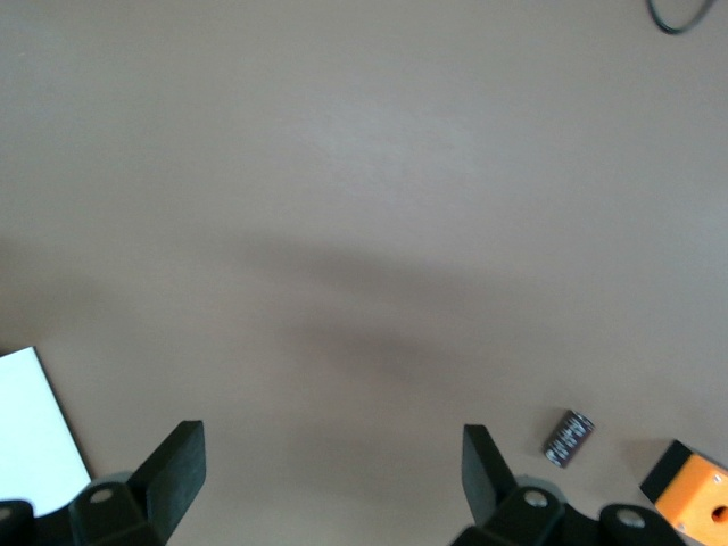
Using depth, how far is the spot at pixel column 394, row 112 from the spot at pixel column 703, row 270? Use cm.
38.3cm
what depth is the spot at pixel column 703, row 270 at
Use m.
0.482m
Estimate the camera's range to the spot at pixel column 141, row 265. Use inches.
20.0in
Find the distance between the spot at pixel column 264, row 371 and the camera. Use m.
0.526m
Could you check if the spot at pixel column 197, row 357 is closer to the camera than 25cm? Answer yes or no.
no
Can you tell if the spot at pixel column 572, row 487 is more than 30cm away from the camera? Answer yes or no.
yes
